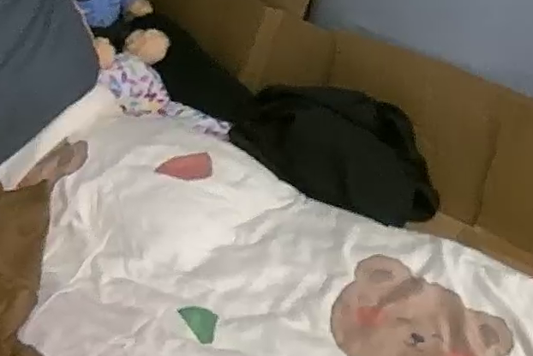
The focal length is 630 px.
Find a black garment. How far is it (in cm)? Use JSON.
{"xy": [349, 149], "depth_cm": 88.7}
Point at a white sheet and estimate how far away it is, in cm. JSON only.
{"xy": [191, 289], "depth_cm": 71.8}
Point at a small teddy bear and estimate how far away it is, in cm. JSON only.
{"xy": [110, 6], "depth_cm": 92.7}
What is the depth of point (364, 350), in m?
0.69
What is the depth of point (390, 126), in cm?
92.1
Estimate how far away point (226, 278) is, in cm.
74.6
